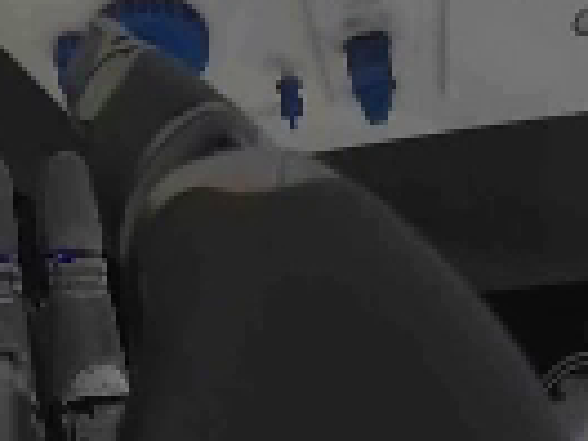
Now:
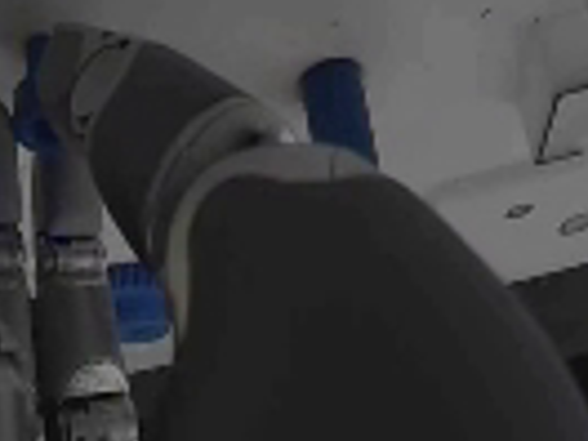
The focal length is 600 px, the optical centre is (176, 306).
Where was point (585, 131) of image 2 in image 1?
out of view
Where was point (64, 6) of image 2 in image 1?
out of view
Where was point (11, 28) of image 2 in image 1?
out of view
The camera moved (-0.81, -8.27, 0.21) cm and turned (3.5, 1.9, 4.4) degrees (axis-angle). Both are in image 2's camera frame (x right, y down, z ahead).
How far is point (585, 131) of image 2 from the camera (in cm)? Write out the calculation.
Same point in image 1: out of view, so can't triangulate
Estimated depth ≈ 16.4 cm
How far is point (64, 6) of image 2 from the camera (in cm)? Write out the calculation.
Same point in image 1: out of view, so can't triangulate
Estimated depth ≈ 11.7 cm
